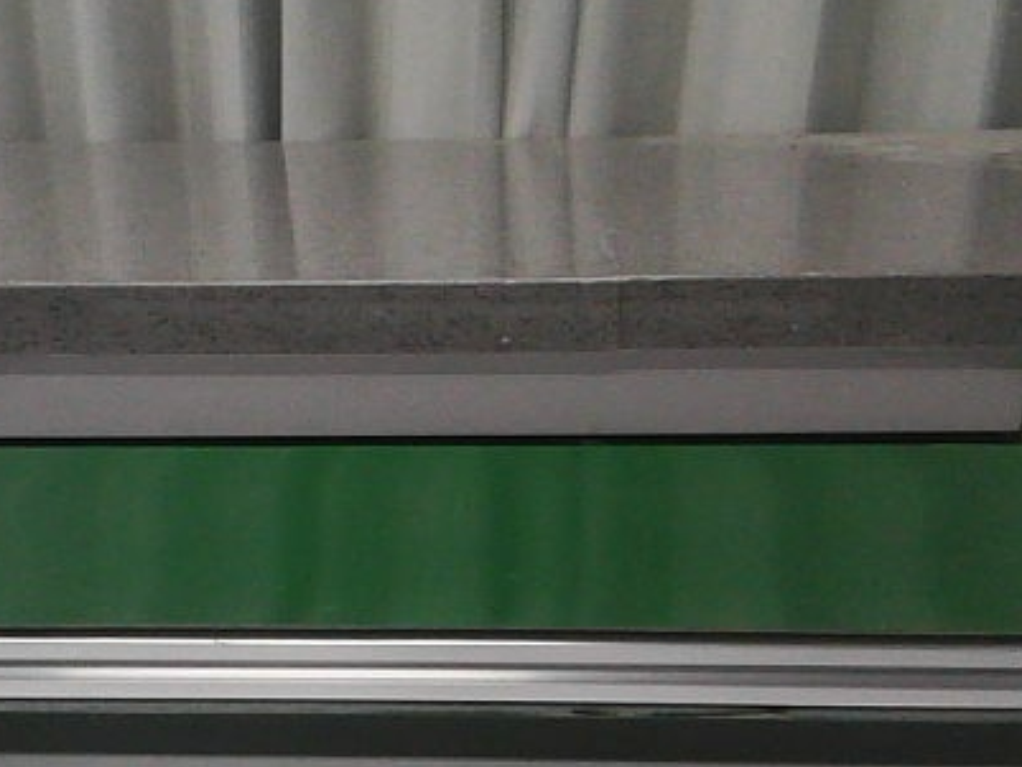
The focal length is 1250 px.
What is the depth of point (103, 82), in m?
1.229
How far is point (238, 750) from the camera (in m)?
0.422
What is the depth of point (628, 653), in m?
0.356
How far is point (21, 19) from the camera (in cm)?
127.8
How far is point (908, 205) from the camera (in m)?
1.246
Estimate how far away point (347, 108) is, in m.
1.251
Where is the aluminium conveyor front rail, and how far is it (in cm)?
(317, 671), 36.6 cm
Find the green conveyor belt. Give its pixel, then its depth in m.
(972, 541), 0.403 m
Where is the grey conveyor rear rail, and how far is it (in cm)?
(722, 403), 68.0 cm
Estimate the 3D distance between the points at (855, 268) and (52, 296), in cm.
41.5
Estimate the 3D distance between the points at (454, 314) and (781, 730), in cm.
30.8
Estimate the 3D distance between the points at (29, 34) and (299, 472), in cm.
102.2
